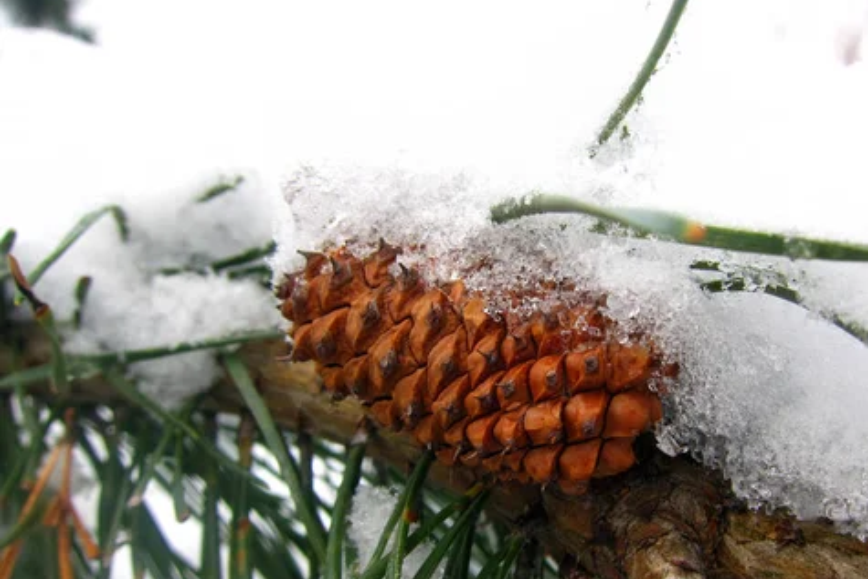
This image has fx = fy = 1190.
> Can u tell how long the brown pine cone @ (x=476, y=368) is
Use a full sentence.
Taking its longest dimension, the brown pine cone @ (x=476, y=368) measures about 0.050 metres.
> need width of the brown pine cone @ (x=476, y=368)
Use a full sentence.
The estimated width of the brown pine cone @ (x=476, y=368) is 0.023 metres.
